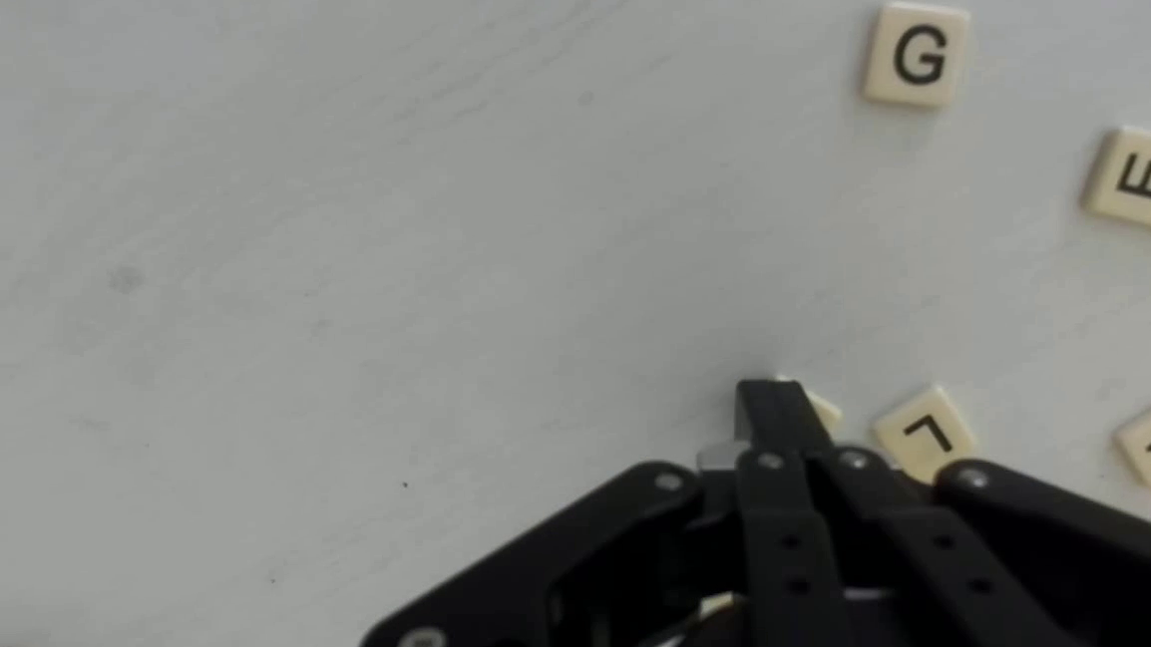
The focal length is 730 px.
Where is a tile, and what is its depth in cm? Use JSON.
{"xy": [920, 37], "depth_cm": 15.0}
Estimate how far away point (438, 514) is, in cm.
18.3
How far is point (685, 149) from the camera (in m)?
0.159
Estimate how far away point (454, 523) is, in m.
0.184
